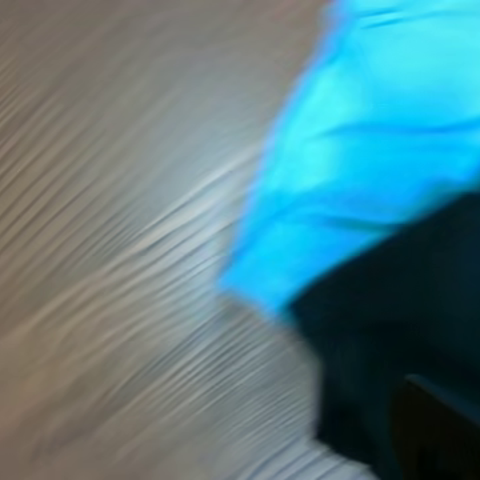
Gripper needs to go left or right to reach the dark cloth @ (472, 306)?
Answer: Right.
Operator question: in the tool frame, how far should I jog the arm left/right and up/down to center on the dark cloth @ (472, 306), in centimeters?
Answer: 15.8 cm to the right, then 6.1 cm down.
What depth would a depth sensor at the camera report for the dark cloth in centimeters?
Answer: Roughly 23.7 cm.
